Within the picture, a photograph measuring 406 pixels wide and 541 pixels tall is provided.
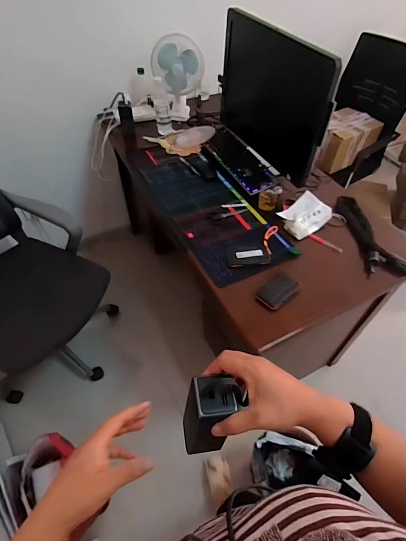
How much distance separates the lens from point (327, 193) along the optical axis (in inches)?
47.57

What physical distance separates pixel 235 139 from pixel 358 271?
0.749 metres

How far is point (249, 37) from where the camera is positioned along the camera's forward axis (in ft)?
3.857

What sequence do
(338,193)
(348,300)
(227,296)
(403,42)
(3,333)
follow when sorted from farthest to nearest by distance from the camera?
(403,42) → (3,333) → (338,193) → (348,300) → (227,296)

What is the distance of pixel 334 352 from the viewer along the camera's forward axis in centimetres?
145.0

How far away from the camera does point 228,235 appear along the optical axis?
1.026m

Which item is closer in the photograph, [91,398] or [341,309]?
[341,309]

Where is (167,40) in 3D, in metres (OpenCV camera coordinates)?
(-0.129, -0.867, 1.268)

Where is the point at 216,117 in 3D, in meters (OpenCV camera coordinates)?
(0.069, -0.681, 1.459)

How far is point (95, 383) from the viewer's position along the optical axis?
147.7cm

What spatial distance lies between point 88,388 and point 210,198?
102.7 centimetres

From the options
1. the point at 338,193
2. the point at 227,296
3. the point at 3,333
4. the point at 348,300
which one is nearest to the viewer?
the point at 227,296

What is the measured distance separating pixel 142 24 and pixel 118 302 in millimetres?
1328

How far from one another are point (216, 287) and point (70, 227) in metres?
0.679

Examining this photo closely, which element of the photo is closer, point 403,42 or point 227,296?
point 227,296

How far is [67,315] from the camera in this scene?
4.779 feet

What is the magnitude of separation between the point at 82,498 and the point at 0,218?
1343 millimetres

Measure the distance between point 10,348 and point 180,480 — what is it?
1.096 meters

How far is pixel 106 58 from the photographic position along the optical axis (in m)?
1.504

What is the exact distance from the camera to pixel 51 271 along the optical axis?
4.707 feet

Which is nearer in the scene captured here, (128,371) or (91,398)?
(91,398)

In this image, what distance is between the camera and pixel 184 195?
118.8 centimetres

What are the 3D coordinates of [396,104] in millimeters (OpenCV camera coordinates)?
(1090, -924, 1762)
